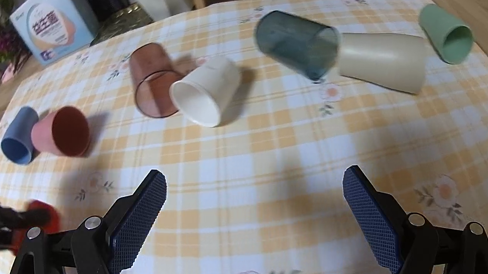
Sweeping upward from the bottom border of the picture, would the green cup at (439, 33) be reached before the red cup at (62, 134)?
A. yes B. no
B
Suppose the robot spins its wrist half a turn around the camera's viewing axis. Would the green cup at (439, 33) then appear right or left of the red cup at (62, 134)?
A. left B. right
A
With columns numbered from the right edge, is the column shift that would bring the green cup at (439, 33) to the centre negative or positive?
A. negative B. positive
B
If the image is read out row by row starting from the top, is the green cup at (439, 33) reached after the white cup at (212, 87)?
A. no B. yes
A
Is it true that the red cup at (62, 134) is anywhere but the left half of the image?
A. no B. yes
A
